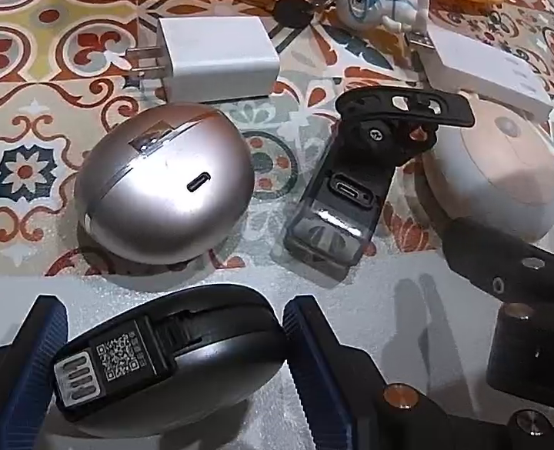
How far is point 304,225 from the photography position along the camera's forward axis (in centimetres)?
16.1

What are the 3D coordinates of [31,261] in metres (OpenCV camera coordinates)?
(-0.083, 0.014, 0.146)

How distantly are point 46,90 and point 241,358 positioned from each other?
151 millimetres

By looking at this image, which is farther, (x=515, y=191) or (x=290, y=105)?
(x=290, y=105)

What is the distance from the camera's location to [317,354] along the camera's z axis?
9.6 centimetres

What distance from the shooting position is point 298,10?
0.781ft

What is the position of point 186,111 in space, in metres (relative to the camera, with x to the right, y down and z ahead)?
(-0.030, -0.039, 0.157)

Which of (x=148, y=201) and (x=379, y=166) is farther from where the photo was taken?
(x=379, y=166)

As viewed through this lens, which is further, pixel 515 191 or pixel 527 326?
pixel 515 191

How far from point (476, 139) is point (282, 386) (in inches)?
4.71

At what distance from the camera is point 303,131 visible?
201 mm

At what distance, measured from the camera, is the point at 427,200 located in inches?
7.85

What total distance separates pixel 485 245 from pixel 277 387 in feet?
0.260

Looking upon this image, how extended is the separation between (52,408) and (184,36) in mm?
150

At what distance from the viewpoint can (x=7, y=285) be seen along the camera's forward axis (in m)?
0.140

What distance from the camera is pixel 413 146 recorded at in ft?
0.551

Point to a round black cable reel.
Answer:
(173,366)

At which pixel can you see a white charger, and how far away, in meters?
(215, 60), 0.179 meters

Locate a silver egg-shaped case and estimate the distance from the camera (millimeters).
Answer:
(165, 190), 140 millimeters

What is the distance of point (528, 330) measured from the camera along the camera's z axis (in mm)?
97
